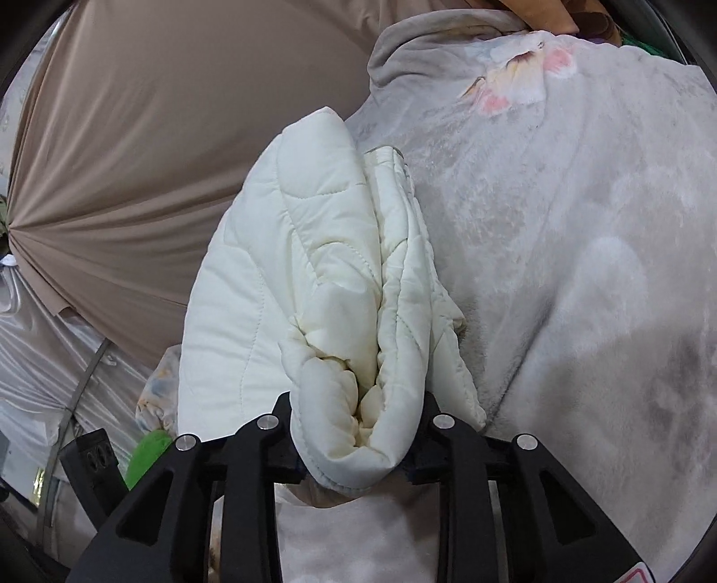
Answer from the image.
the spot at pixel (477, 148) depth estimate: 21.3 centimeters
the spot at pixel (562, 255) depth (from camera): 11.0 centimeters
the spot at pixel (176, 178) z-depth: 55.4 centimeters
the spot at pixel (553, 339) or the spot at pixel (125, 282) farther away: the spot at pixel (125, 282)
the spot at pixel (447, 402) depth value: 10.1 centimeters
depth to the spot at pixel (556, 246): 11.5 centimeters
